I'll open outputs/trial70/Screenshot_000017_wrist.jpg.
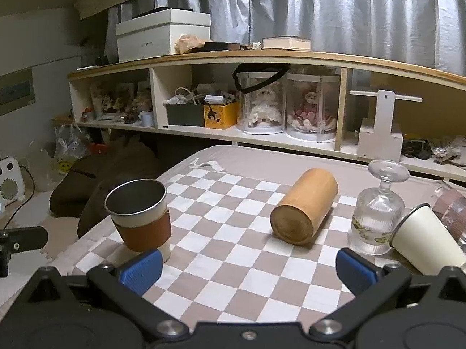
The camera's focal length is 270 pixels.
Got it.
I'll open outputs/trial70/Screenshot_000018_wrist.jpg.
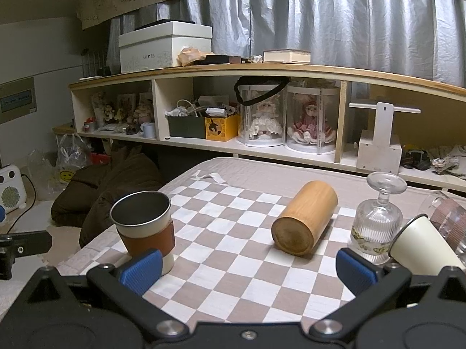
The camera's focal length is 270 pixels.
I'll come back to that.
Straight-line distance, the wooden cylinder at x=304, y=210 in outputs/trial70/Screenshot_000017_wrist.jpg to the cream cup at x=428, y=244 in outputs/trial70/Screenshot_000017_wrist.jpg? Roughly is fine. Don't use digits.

seventeen centimetres

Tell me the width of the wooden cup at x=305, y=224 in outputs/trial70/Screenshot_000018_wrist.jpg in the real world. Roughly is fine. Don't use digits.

seven centimetres

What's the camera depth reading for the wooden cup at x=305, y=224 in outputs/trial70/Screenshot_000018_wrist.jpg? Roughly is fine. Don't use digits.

thirty-five centimetres

